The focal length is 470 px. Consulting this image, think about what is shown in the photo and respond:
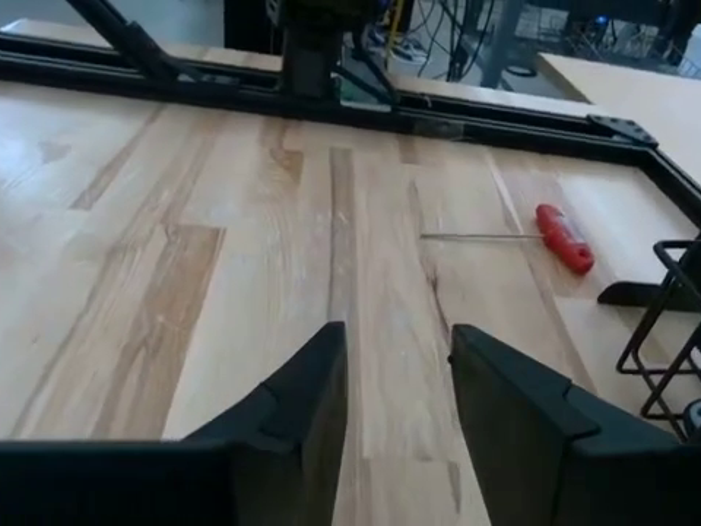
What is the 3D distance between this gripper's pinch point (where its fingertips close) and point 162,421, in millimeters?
146

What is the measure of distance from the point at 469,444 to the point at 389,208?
0.287m

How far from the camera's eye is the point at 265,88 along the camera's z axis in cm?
47.5

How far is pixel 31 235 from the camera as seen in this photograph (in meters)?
0.287

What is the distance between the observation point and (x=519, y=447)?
71 millimetres

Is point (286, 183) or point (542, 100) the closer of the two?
point (286, 183)

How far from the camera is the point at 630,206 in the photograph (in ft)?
1.417

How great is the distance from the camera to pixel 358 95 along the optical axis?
1.566 ft

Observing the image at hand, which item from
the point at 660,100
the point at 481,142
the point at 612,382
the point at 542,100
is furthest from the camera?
the point at 660,100

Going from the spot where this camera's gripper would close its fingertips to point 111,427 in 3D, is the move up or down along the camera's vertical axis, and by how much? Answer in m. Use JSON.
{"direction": "down", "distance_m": 0.051}

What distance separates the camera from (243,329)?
255mm

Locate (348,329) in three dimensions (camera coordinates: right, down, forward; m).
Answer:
(-0.001, 0.037, 0.266)

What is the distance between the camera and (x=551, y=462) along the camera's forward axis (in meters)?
0.062

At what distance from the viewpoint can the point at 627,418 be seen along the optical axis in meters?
0.063

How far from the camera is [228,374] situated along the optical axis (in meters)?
0.231

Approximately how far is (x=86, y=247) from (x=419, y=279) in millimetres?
207

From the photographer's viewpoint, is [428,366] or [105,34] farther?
[105,34]

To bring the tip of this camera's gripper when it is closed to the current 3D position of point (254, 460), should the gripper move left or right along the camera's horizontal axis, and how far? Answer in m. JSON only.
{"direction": "left", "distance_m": 0.021}

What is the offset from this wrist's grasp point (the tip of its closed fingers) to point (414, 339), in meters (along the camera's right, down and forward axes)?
(0.024, 0.024, 0.158)

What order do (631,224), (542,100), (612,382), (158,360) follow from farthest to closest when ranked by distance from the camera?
1. (542,100)
2. (631,224)
3. (612,382)
4. (158,360)

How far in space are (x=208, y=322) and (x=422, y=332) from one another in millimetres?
120

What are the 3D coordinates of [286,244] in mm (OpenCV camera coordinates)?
(-42, -12, 317)

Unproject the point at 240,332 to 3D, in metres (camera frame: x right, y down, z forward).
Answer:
(-0.059, 0.037, 0.253)

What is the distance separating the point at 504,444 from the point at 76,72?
1.665ft

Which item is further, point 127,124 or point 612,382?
point 127,124

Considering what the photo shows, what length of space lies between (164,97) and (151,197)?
0.552 feet

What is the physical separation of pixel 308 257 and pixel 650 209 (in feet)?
1.094
